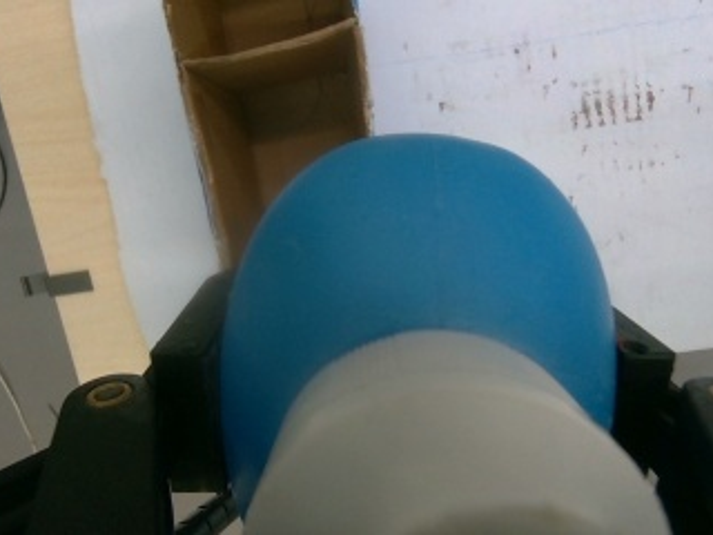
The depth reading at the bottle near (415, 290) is 3 inches.
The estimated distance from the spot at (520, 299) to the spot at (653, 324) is 19 inches.
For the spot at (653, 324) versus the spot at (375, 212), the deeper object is the spot at (653, 324).
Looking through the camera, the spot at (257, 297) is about 3 inches away.
